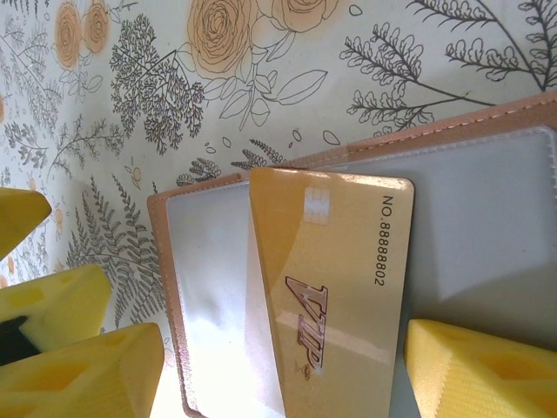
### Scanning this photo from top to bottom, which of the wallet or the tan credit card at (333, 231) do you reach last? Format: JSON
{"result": "the tan credit card"}

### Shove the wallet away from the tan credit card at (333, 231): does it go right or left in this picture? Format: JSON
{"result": "right"}

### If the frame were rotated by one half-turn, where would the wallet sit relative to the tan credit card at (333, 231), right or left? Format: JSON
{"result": "left"}

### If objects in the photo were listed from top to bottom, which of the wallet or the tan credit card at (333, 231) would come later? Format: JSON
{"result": "the tan credit card"}

